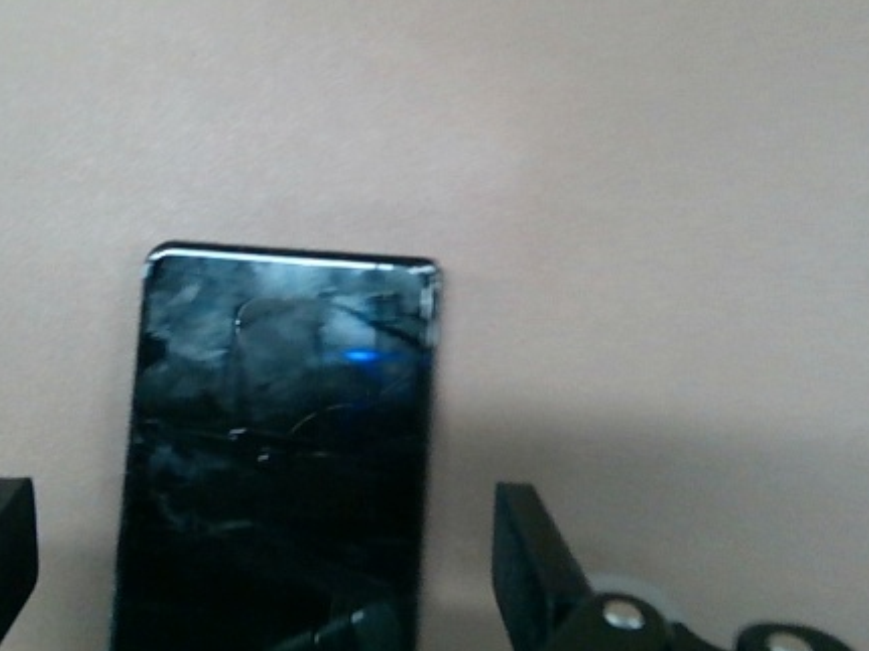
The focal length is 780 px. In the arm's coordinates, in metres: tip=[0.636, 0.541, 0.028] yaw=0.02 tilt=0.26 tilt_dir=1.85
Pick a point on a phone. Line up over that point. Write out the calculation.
Phone: pixel (281, 406)
Spot straight below the gripper: (286, 478)
Offset right in the image: about -0.002 m
Offset up in the image: about 0.017 m
Image right, in the arm's axes = (cos(yaw), sin(yaw)) = (cos(0.02), sin(0.02)) = (1.000, 0.020)
Image up, in the arm's axes = (-sin(yaw), cos(yaw)) = (-0.020, 1.000)
Move = offset right * image right + offset up * image up = -0.002 * (1.000, 0.020) + 0.017 * (-0.020, 1.000) = (-0.002, 0.017) m
Target = tip + move = (0.636, 0.541) + (-0.002, 0.017) = (0.634, 0.558) m
Length of the move = sqrt((-0.002)^2 + 0.017^2) = 0.017 m
Lined up already (within 0.02 m)? 0.017 < 0.02, so yes
